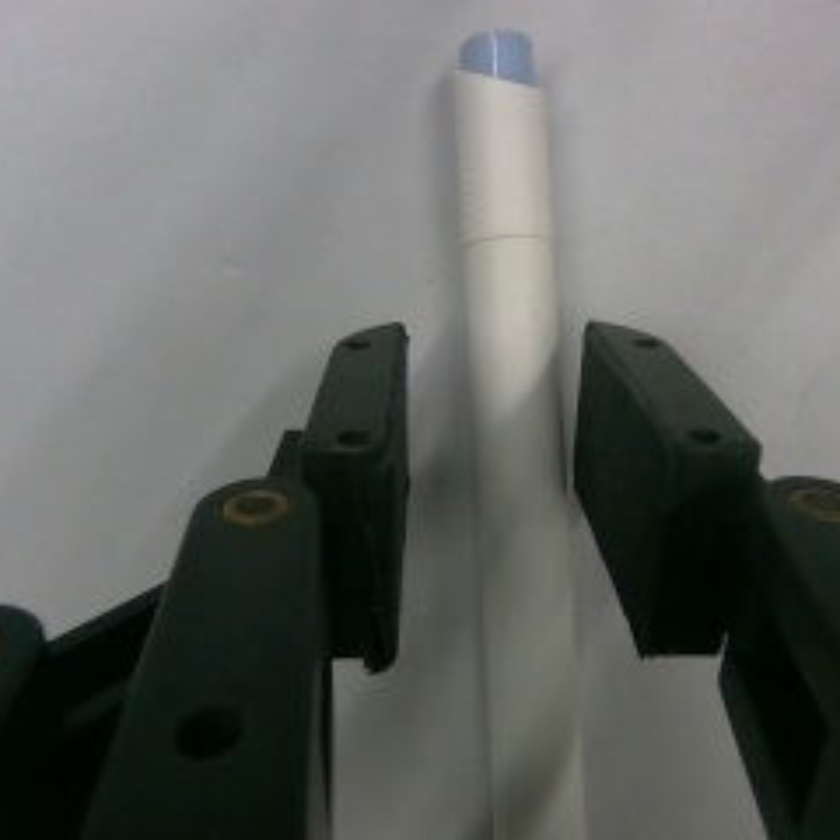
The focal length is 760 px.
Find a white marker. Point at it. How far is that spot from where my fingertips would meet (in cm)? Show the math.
Where the fingertips would meet: at (508, 433), depth: about 11.2 cm
White marker: at (516, 404), depth: about 10.4 cm
Forward = object depth - fingertip depth = 10.4 - 11.2 = -0.8 cm
Right of the fingertips: about 0.0 cm
Down from the fingertips: about -0.4 cm
Total distance = sqrt(forward^2 + right^2 + down^2) = sqrt((-0.8)^2 + 0.0^2 + (-0.4)^2) = 0.9 cm
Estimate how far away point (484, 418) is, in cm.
10.5
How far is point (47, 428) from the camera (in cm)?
11.6
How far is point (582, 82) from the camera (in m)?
0.114
